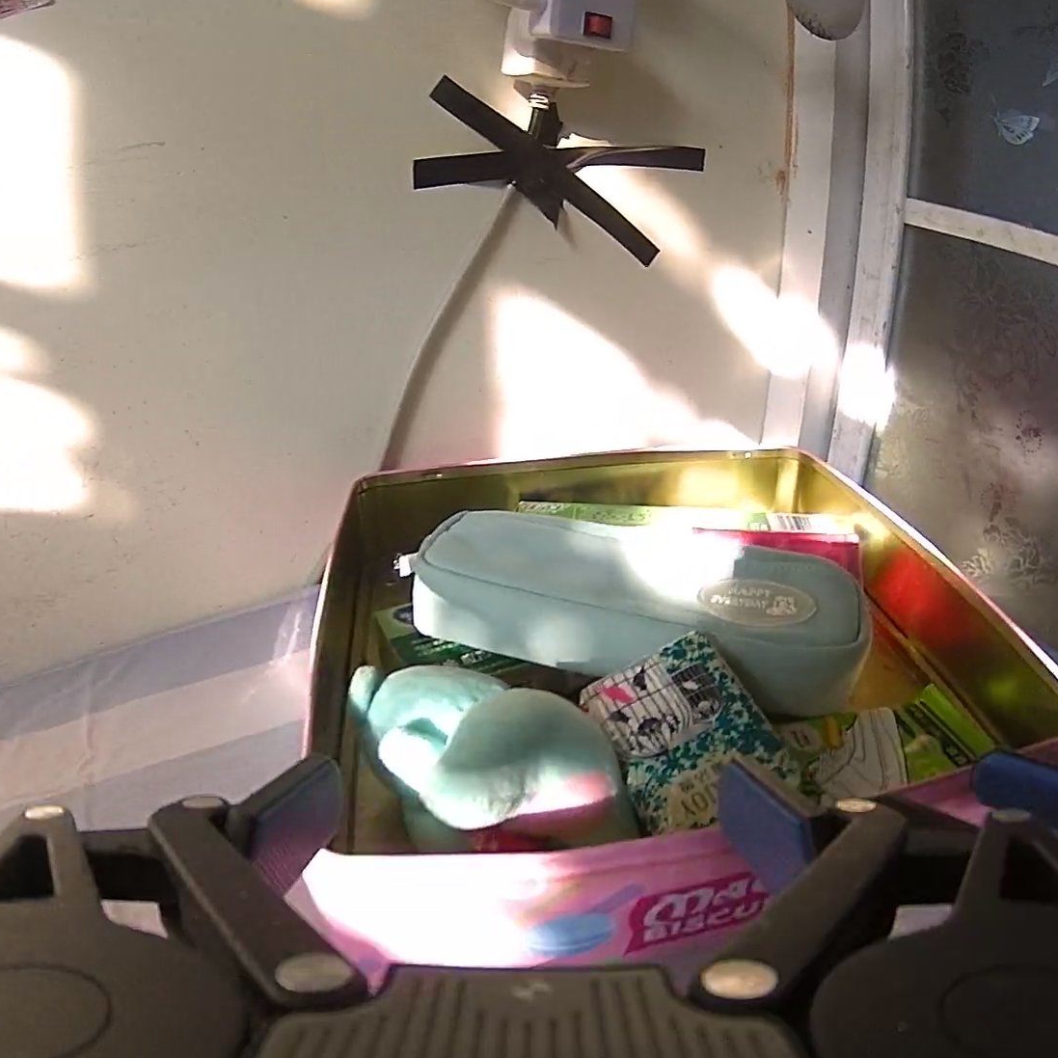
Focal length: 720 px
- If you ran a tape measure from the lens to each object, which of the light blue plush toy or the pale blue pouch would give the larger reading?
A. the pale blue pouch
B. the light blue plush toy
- A
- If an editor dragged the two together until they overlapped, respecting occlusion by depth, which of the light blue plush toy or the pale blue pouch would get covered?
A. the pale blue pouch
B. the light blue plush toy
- A
